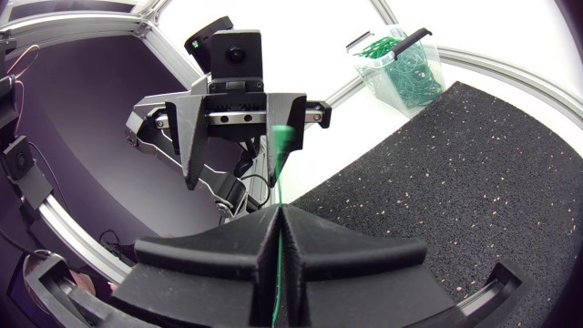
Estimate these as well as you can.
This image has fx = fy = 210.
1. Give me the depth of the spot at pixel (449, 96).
Roughly 350 mm.
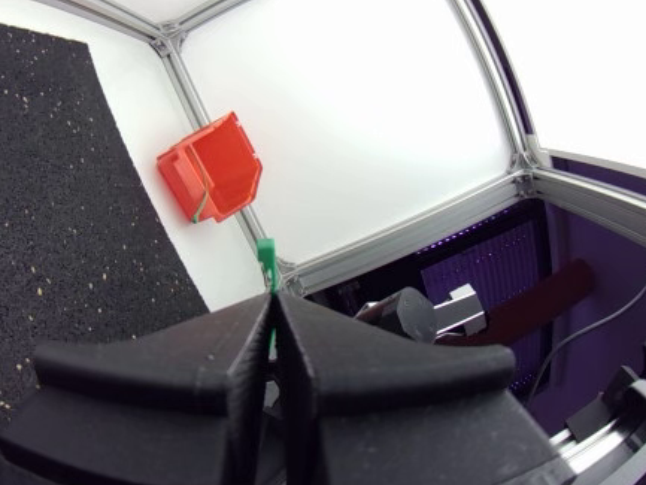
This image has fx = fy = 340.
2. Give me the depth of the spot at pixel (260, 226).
Roughly 862 mm.
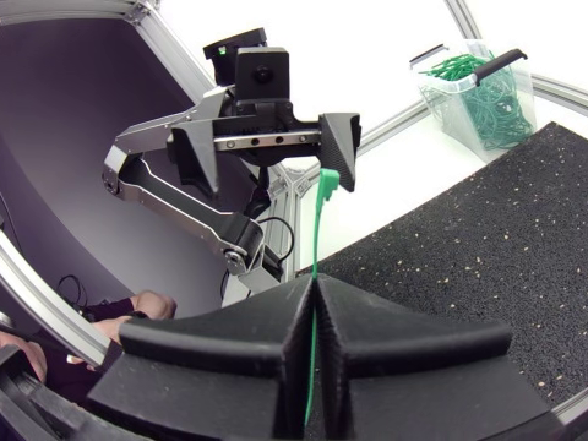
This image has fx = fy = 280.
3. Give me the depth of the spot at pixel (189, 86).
Roughly 666 mm.
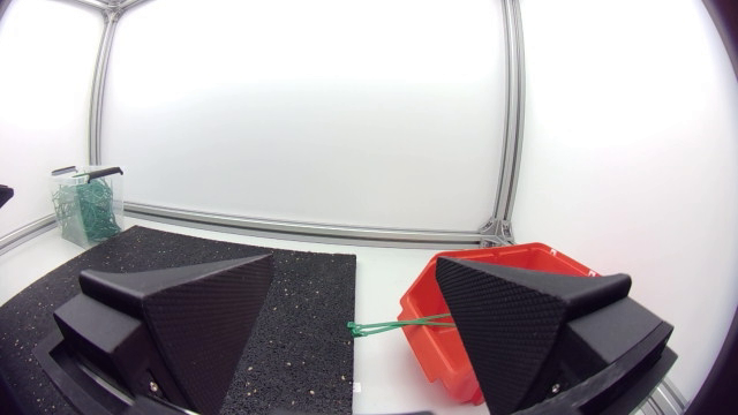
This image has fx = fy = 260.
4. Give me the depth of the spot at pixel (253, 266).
Roughly 83 mm.
